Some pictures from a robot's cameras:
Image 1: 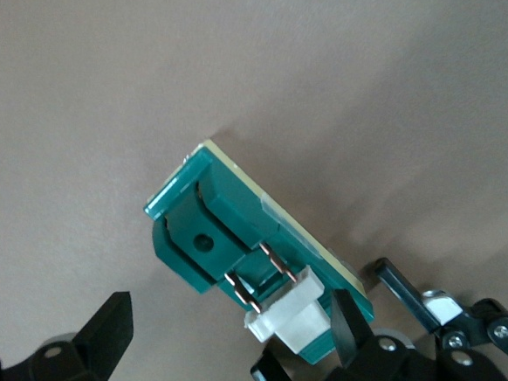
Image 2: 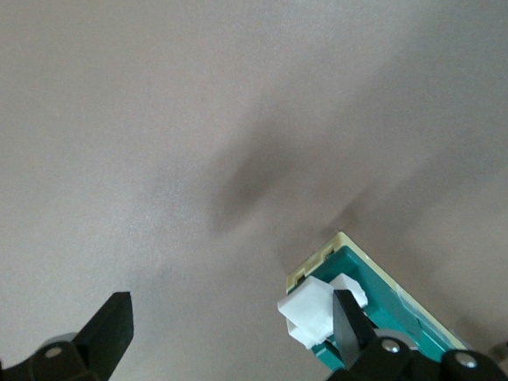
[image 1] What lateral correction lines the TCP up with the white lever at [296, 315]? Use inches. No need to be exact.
Should be 1 inch right.
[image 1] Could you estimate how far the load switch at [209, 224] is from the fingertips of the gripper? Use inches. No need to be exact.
The gap is 2 inches.
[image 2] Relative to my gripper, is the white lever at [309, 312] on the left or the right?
right
